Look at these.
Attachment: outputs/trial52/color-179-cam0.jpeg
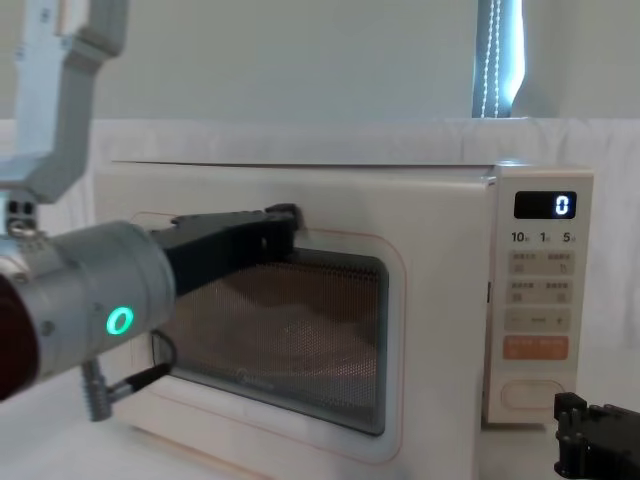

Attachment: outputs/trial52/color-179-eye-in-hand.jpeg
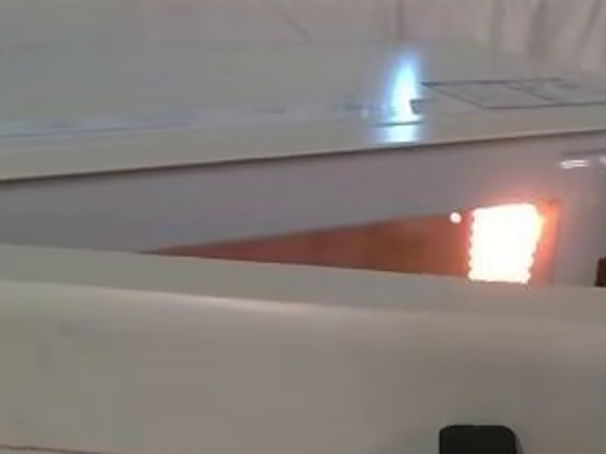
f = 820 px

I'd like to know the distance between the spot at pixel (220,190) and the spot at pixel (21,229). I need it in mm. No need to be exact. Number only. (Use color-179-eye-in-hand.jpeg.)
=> 60
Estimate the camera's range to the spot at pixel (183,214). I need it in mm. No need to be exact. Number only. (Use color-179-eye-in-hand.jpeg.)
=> 271
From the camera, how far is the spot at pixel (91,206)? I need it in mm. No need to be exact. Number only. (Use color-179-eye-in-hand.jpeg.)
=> 259
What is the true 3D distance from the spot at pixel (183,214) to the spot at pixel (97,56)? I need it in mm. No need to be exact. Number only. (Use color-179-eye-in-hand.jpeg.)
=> 229
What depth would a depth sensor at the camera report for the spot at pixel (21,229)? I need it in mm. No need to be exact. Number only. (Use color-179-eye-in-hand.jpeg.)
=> 252
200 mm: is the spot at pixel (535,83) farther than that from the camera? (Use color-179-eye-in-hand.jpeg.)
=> Yes
